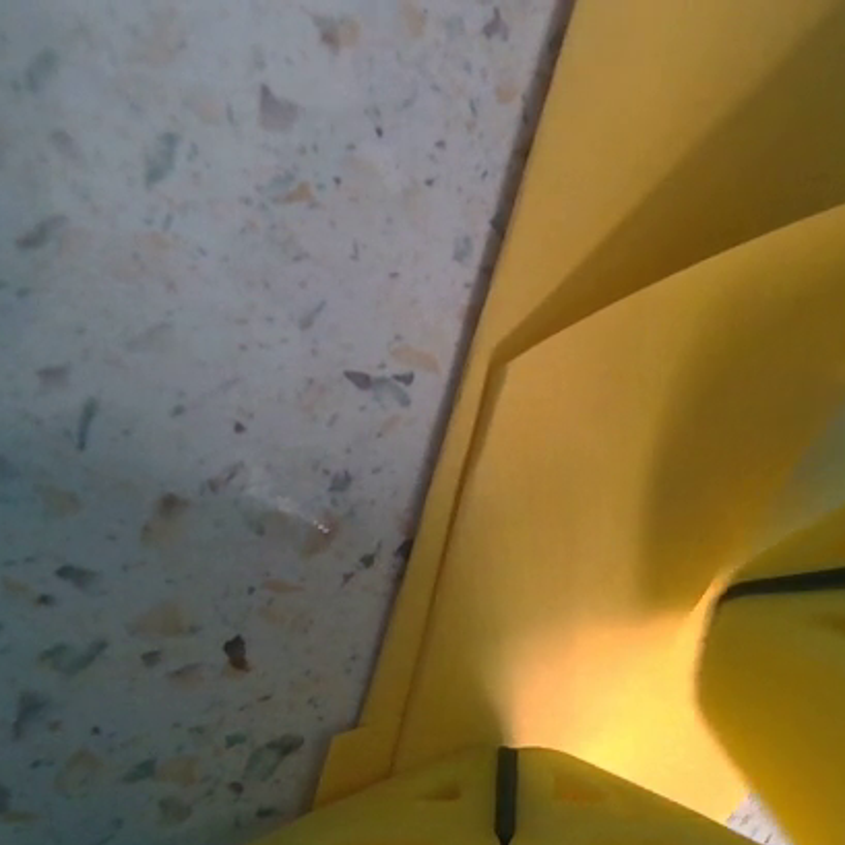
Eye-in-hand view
Is the thin orange-yellow creased paper sheet at column 759, row 197 located at the right of the gripper, in this picture? Yes or no? Yes.
After a 1 centimetre push forward along its pointing axis, is the end effector still shy of the thin orange-yellow creased paper sheet at column 759, row 197? Yes or no? Yes.
In the wrist camera's image, what's the vertical gap between the thin orange-yellow creased paper sheet at column 759, row 197 and the gripper's pointing direction? (Unit: centimetres) Just the number. Positive means down. -6.2
